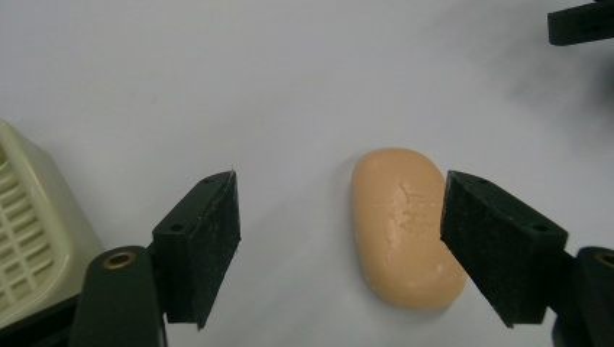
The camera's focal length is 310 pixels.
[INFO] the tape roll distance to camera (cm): No tape roll visible
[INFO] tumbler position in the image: Not found
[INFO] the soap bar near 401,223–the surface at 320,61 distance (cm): 15.5
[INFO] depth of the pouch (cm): No pouch in this image
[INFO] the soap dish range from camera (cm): 15.0
